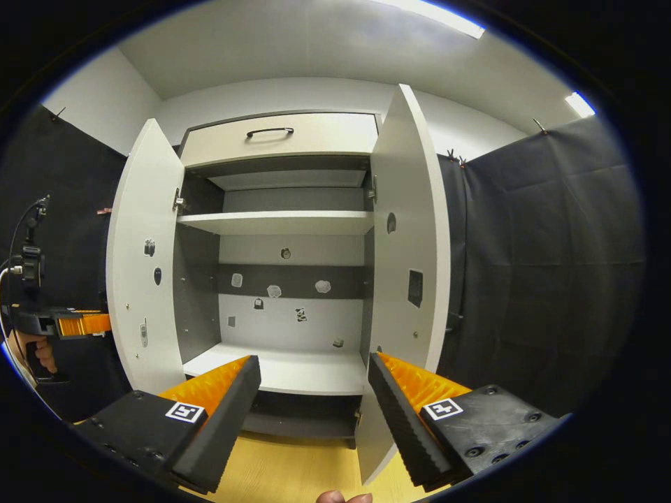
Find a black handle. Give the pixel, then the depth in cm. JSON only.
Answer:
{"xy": [270, 132], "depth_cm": 45.6}

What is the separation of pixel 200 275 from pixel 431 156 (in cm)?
67.1

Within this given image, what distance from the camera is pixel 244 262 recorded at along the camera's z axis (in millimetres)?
734

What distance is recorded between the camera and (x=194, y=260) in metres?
0.56

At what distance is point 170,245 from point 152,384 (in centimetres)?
38.9

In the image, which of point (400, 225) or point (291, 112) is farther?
point (291, 112)

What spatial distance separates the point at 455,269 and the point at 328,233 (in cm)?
73.1

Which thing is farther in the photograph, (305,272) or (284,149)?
(305,272)

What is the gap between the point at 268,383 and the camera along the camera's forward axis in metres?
0.45

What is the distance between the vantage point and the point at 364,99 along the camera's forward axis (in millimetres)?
1130

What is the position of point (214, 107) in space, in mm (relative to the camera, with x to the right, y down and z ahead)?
(-759, -1099, 1022)

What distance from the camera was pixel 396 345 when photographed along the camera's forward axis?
0.911ft

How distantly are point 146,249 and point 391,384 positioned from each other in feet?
1.62

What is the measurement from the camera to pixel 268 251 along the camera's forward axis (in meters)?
0.74

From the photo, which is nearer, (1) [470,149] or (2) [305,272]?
(2) [305,272]

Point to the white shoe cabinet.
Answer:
[282, 224]

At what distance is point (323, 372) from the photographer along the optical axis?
0.55 meters

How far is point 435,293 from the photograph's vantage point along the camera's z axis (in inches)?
7.35

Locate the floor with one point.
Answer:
(291, 468)

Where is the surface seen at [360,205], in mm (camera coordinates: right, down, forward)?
(88, -182, 761)
